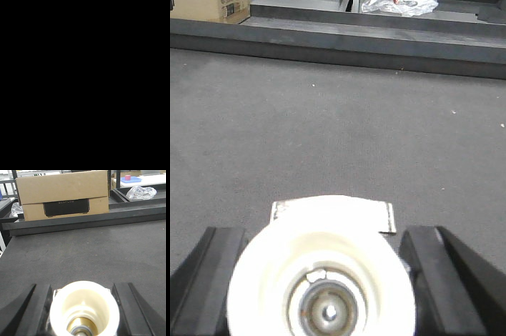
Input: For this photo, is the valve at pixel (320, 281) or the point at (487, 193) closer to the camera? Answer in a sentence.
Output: Between the valve at pixel (320, 281) and the point at (487, 193), the one closer to the camera is the valve at pixel (320, 281).
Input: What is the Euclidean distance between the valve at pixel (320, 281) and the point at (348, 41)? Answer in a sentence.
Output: Taking depth into account, the valve at pixel (320, 281) and the point at (348, 41) are 811 millimeters apart.
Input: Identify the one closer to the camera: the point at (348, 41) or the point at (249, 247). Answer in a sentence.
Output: Comparing the point at (348, 41) with the point at (249, 247), the nearer to the camera is the point at (249, 247).
